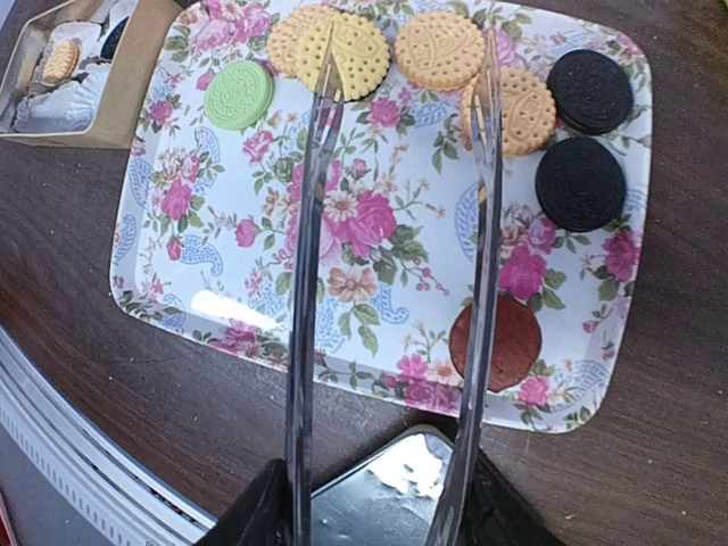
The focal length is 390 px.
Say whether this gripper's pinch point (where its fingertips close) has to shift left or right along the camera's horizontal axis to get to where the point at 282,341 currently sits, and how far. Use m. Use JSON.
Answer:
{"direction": "left", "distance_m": 0.049}

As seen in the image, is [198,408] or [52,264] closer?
[198,408]

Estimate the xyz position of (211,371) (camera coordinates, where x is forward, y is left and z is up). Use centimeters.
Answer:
(21.9, 9.8, -6.2)

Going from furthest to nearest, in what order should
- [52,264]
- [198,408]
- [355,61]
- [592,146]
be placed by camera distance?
[52,264]
[198,408]
[355,61]
[592,146]

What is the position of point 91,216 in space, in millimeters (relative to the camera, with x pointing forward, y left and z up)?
(240, 212, 41)

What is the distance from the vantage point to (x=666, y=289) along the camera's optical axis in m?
0.165

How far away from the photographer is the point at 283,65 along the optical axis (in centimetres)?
19.1

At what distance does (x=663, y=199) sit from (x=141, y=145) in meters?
0.313

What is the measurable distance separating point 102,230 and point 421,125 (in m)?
0.233

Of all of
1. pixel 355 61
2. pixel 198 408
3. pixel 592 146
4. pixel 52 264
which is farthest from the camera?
pixel 52 264

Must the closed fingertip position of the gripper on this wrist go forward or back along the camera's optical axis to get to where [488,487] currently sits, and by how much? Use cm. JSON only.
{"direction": "back", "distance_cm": 1.9}

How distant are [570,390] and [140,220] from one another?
276 millimetres

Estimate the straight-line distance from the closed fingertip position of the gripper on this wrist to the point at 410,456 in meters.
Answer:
0.106

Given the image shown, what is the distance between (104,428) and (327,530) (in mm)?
198

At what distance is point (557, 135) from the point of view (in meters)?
0.172

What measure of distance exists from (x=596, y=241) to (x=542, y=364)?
6.8cm

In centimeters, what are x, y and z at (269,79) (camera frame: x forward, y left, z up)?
(19.7, 5.8, 10.9)

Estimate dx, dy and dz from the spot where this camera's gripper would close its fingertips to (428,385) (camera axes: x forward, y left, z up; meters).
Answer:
(0.094, -0.027, -0.003)

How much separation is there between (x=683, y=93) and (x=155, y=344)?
1.205ft

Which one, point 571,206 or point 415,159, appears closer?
point 571,206

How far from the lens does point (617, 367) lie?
17.1cm

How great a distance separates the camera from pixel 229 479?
0.220 meters

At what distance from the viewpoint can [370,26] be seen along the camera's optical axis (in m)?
0.176

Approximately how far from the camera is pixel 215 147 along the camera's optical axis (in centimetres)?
21.0

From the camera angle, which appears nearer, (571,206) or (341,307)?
(571,206)

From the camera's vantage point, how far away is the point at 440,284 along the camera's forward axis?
0.187 metres

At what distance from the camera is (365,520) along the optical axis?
19.5 cm
